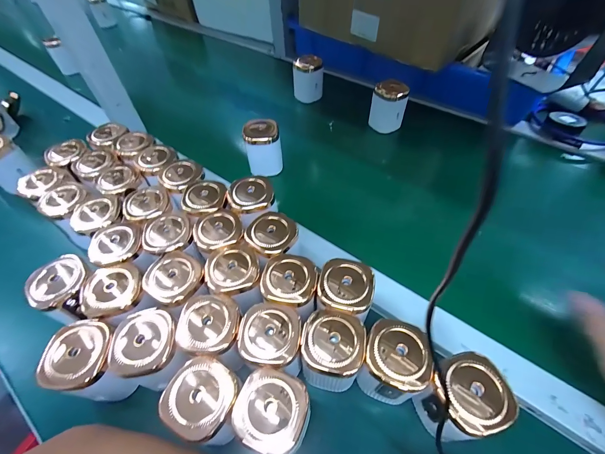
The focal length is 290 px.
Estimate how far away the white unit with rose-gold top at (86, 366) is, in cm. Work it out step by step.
Opposite edges: (37, 384), (138, 384)
Real size ≈ 9.4 cm
Apparent size = 138 − 37 = 101 px
Distance from the camera = focal length × real size / apparent size = 290 × 9.4 / 101 = 27.0 cm
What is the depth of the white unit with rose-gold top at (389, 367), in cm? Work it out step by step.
Opposite edges: (394, 319), (394, 404)
Real size ≈ 7.8 cm
Apparent size = 404 − 319 = 85 px
Distance from the camera = focal length × real size / apparent size = 290 × 7.8 / 85 = 26.6 cm
